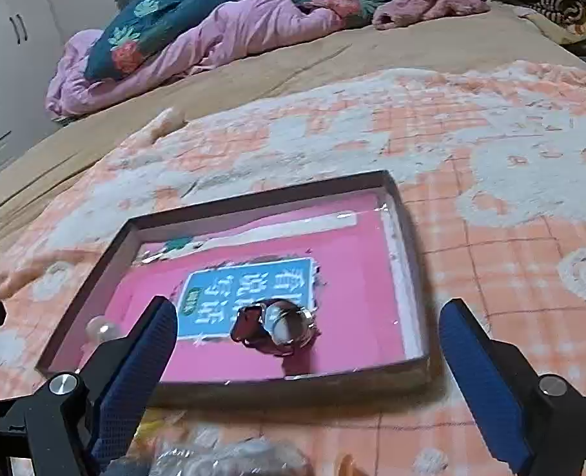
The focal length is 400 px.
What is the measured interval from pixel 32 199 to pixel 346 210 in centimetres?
77.8

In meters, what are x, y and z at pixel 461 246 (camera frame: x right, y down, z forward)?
(0.141, 0.009, 0.313)

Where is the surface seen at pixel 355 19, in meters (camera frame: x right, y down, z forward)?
(0.236, -0.833, 1.337)

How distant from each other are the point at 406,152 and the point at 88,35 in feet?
5.737

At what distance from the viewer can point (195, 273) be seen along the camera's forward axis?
15.00 inches

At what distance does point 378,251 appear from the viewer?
34.4 cm

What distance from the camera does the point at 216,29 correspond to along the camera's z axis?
54.11 inches

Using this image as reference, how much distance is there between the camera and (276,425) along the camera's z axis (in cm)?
23.8

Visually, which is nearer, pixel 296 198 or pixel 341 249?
pixel 341 249

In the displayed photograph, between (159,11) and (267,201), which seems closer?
(267,201)

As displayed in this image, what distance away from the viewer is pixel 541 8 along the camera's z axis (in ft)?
3.544

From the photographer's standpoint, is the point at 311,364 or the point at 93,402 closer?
the point at 93,402

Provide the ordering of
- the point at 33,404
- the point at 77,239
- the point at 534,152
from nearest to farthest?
the point at 33,404
the point at 534,152
the point at 77,239

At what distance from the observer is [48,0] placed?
7.112 ft

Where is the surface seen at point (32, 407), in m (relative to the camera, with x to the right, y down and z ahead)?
(-0.058, 0.039, 0.068)

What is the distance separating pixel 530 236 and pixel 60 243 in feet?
2.003

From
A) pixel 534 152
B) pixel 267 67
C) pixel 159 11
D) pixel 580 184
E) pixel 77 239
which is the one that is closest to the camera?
pixel 580 184

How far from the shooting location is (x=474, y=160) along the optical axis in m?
0.416

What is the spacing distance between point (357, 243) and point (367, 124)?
0.937 ft

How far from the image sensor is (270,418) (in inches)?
9.52

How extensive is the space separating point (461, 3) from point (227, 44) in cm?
89.8

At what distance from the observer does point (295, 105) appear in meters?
0.727

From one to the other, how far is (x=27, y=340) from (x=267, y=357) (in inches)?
11.59
